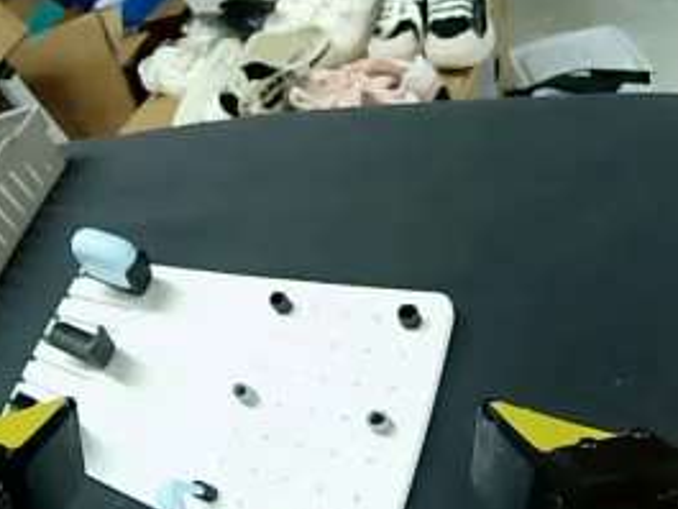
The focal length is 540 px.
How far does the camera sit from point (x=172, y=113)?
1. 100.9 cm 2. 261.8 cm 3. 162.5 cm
1.
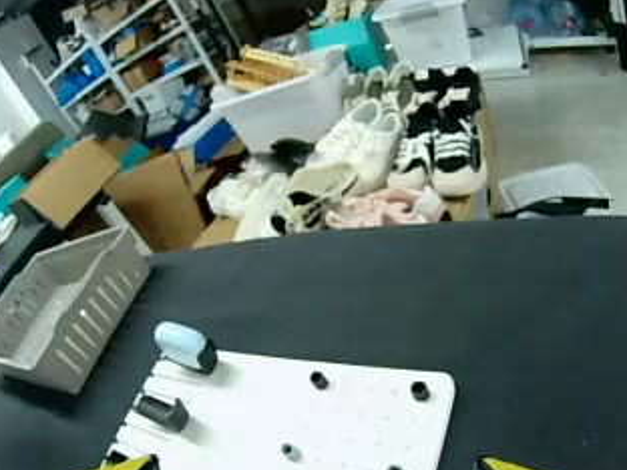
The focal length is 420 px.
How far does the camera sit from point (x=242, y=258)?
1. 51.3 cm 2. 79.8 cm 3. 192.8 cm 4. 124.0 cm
1.
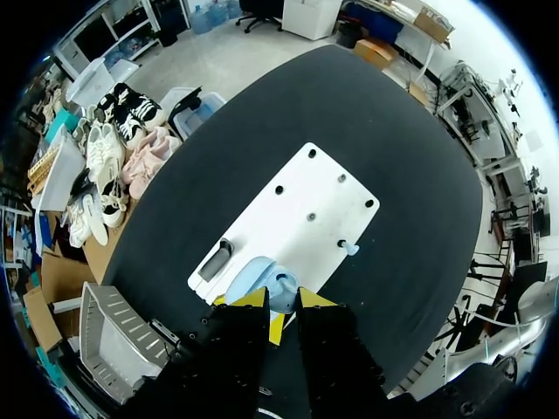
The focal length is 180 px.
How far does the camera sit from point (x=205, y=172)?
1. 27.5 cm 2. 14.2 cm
1.
